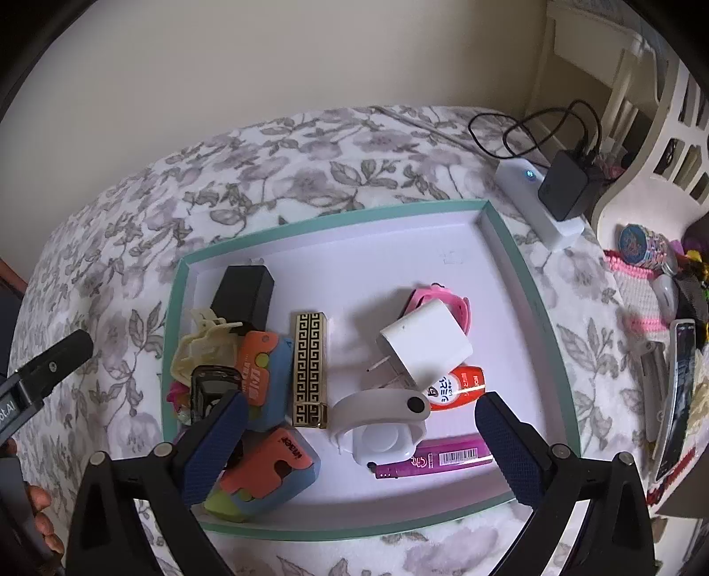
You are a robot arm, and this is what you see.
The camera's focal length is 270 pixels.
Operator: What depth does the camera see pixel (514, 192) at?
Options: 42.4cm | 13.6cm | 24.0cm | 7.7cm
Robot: 24.0cm
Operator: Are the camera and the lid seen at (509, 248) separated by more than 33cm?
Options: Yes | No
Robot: No
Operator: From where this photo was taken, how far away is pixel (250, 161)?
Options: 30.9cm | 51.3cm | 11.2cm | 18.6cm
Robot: 30.9cm
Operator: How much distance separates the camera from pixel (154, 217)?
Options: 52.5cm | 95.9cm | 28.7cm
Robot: 28.7cm
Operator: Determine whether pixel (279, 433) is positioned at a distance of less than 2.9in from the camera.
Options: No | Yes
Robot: No
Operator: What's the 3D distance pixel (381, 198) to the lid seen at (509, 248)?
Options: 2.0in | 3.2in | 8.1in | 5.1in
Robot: 5.1in
